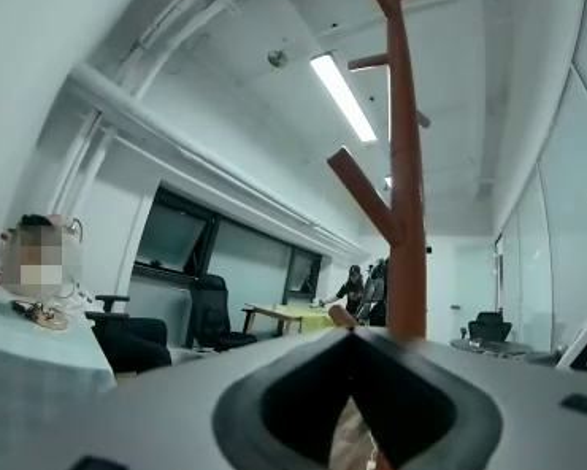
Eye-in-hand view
farther of the surface at (370, 148) and the surface at (270, 96): The surface at (370, 148).
farther target (the surface at (457, 296), the surface at (559, 270)): The surface at (457, 296).
the surface at (475, 215) depth (from camera): 4.0 m.
farther from lens, the surface at (214, 224) or the surface at (306, 148): The surface at (306, 148).
